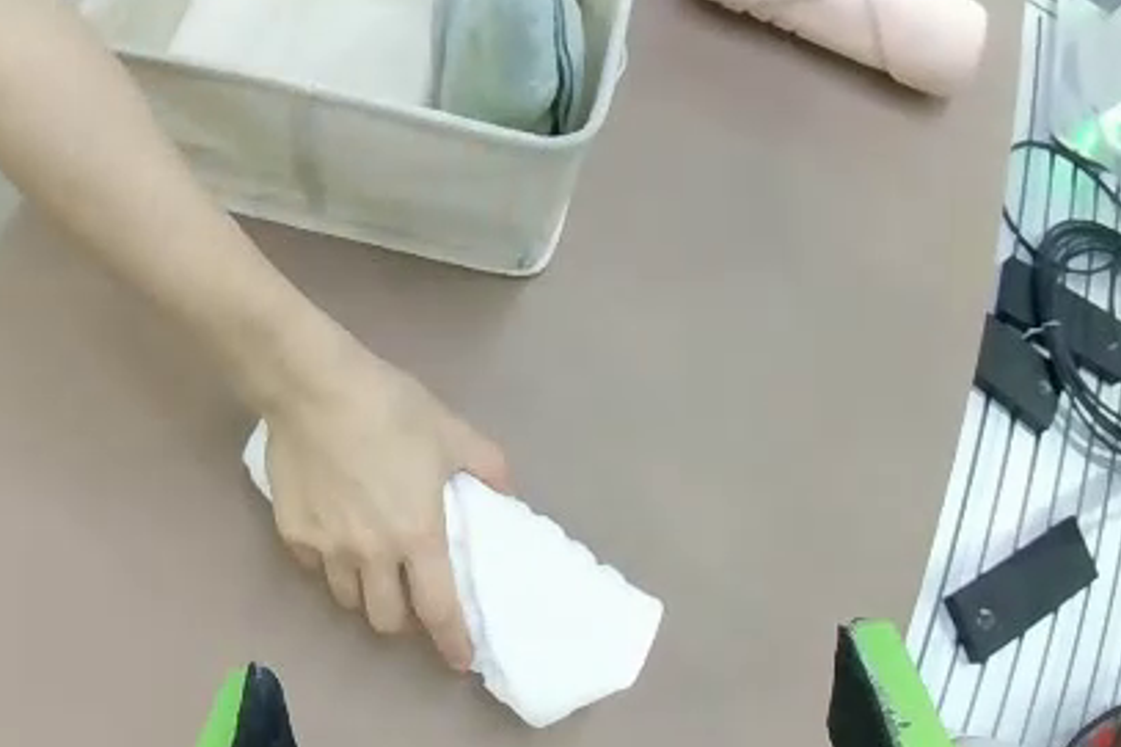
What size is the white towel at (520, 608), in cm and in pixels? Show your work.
Actual size ≈ 10.4 cm
Endpoints: (450, 556), (627, 687)
Size in pixels = √((627 - 450)² + (687 - 556)²) = 220 px
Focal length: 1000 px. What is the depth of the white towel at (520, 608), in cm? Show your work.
Depth = focal length × actual size / size in pixels = 1000 × 10.4 / 220 = 47.3 cm
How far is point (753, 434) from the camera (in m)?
0.573
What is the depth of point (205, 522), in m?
0.525
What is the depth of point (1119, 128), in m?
0.834
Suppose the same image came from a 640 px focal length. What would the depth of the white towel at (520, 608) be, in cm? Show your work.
Depth = focal length × actual size / size in pixels = 640 × 10.4 / 220 = 30.3 cm
